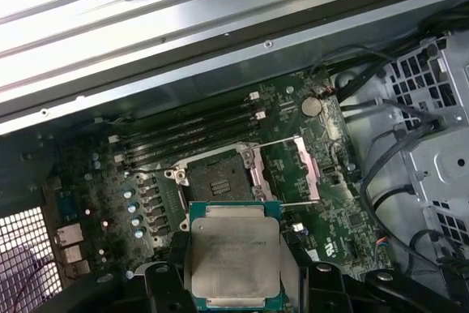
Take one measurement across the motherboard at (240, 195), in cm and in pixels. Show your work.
Physical size: about 30.4 cm
Edges: (56, 238), (358, 168)
Size in the image = sqrt((358 - 56)^2 + (238 - 168)^2) = 310 px
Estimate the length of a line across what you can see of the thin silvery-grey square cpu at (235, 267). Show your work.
Physical size: about 3.8 cm
Edges: (235, 217), (235, 297)
Size in the image = 297 - 217 = 80 px
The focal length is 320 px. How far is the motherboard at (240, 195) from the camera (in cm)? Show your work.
Distance = focal length * physical size / size in the image = 320 * 30.4 / 310 = 31.4 cm
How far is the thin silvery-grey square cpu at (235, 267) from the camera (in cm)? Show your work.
Distance = focal length * physical size / size in the image = 320 * 3.8 / 80 = 15.2 cm
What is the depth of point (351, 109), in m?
0.348
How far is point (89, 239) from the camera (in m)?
0.321
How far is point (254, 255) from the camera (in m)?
0.154
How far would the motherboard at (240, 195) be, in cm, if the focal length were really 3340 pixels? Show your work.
Distance = focal length * physical size / size in the image = 3340 * 30.4 / 310 = 327.5 cm
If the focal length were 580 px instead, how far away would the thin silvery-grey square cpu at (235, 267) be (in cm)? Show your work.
Distance = focal length * physical size / size in the image = 580 * 3.8 / 80 = 27.6 cm
